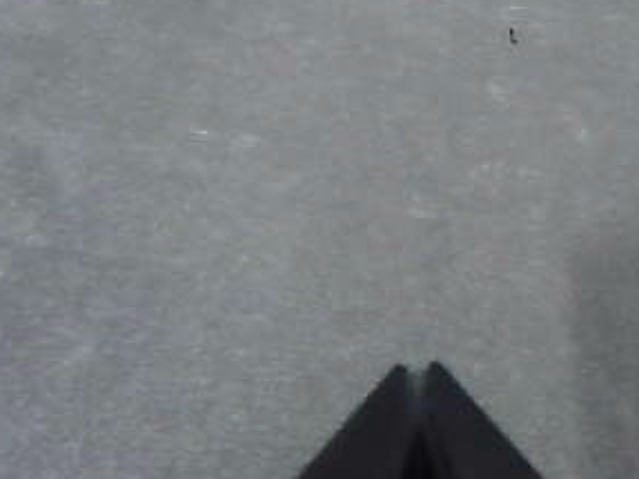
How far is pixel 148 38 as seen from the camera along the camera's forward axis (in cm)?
43.5

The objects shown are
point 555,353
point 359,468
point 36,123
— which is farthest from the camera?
point 36,123

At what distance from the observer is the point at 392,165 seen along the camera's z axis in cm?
38.0

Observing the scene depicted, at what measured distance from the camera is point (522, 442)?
0.922ft

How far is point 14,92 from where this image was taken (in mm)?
393

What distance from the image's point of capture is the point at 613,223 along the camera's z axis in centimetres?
36.5

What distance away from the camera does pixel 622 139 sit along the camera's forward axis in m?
0.412

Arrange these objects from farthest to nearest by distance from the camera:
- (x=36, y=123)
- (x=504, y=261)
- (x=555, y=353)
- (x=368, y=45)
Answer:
1. (x=368, y=45)
2. (x=36, y=123)
3. (x=504, y=261)
4. (x=555, y=353)

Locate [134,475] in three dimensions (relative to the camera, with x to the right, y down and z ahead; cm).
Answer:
(-4.5, 5.8, 26.3)

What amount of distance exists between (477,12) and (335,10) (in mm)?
73

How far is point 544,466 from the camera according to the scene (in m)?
0.275

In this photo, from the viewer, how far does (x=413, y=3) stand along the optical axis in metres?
0.493

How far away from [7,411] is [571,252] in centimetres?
18.6

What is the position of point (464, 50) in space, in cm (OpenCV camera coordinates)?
(6.7, -8.8, 46.0)

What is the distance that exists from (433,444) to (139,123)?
29.7 cm

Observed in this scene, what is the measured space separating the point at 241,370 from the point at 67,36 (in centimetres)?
20.1

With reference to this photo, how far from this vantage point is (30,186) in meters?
0.349

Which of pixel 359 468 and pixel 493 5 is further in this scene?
pixel 493 5

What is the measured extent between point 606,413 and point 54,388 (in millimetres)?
153

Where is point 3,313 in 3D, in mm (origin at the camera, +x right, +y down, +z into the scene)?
(-89, 20, 302)

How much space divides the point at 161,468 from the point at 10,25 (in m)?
0.239

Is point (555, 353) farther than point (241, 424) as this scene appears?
Yes

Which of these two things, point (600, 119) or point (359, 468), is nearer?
point (359, 468)
